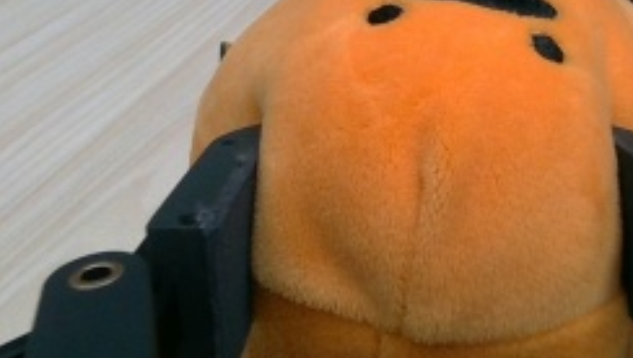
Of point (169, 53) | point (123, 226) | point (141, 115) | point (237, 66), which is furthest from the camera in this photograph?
point (169, 53)

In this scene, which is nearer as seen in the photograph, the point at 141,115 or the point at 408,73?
the point at 408,73

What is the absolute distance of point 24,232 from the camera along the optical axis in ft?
0.662

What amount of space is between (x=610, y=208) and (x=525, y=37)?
34 mm

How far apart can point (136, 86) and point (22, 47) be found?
0.066m

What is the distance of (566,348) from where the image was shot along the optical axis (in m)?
0.074

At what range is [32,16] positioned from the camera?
11.13 inches

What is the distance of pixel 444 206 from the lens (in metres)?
0.073

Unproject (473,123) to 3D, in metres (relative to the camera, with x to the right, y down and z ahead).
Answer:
(0.021, -0.008, 0.074)

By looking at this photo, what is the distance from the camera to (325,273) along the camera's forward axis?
7.8cm

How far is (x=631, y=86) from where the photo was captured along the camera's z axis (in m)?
0.090

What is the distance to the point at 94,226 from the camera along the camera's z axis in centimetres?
20.0

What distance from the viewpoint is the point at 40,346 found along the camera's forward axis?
6.0 centimetres

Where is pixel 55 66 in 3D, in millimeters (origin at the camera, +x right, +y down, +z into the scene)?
(-113, -50, 257)

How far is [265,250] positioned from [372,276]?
0.64 inches

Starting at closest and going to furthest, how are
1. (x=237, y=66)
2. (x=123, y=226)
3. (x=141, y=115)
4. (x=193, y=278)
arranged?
(x=193, y=278) → (x=237, y=66) → (x=123, y=226) → (x=141, y=115)

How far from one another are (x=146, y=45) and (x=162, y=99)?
0.039 meters

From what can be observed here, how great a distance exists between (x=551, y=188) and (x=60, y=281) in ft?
0.201

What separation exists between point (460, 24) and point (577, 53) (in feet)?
0.067

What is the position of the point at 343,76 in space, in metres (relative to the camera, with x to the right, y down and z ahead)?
(0.004, -0.015, 0.081)

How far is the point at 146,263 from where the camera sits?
2.82 inches

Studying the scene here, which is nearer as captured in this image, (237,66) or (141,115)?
(237,66)

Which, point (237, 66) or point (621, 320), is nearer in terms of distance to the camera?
point (621, 320)
